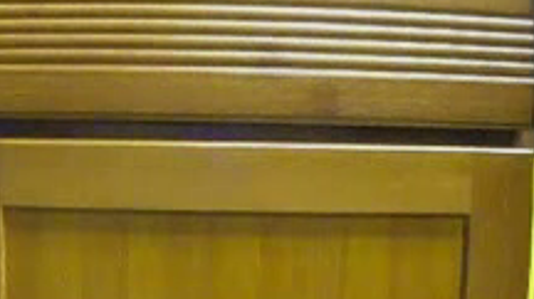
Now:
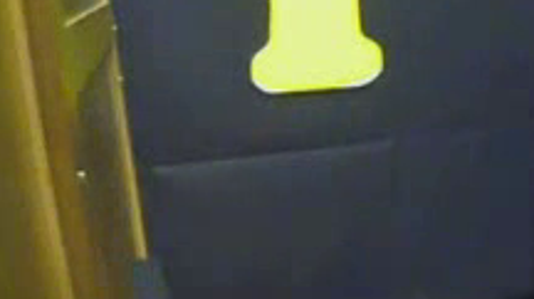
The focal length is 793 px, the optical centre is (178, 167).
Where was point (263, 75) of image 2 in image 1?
out of view
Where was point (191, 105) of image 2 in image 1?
out of view
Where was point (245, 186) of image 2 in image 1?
out of view
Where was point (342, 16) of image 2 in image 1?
hidden
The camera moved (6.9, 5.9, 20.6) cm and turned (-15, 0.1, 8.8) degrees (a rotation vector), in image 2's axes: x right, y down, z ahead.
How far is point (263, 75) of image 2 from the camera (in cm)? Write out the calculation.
Same point in image 1: out of view, so can't triangulate
Depth ≈ 90.2 cm
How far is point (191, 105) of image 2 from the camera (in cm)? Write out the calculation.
Same point in image 1: out of view, so can't triangulate
Depth ≈ 90.0 cm
